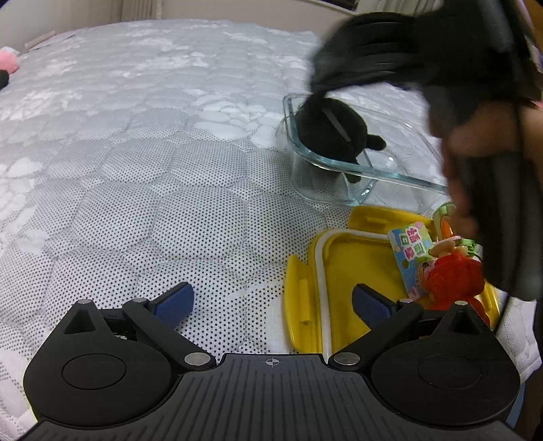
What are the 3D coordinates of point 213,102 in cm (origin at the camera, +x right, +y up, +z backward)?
(-8.0, 16.7, -31.3)

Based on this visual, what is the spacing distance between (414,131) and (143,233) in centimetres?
51.2

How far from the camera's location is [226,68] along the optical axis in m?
0.419

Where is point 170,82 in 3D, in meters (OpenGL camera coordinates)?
(-0.164, 0.228, -0.339)

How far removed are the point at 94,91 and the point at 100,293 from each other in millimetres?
353

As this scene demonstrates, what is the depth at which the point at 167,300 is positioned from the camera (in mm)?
109

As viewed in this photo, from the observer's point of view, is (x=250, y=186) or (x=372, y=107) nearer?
(x=250, y=186)

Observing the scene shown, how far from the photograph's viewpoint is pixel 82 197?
17.3 cm

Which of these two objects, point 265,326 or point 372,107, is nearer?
point 265,326

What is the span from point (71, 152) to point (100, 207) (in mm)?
104

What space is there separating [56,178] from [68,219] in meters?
0.063

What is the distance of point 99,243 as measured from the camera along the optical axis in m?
0.156

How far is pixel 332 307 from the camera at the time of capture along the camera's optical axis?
0.534 ft

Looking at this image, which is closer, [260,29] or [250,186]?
[250,186]

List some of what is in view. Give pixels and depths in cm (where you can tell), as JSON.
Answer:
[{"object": "yellow lid", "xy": [343, 268], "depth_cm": 18.6}, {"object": "red toy", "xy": [453, 280], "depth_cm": 15.4}, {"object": "clear glass dish", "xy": [384, 171]}, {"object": "black plush toy", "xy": [331, 130], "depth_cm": 21.3}, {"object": "mattress", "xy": [163, 162], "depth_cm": 22.1}]

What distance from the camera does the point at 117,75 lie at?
1.114ft

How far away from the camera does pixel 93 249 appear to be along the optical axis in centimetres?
15.1

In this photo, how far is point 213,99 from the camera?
0.318 m
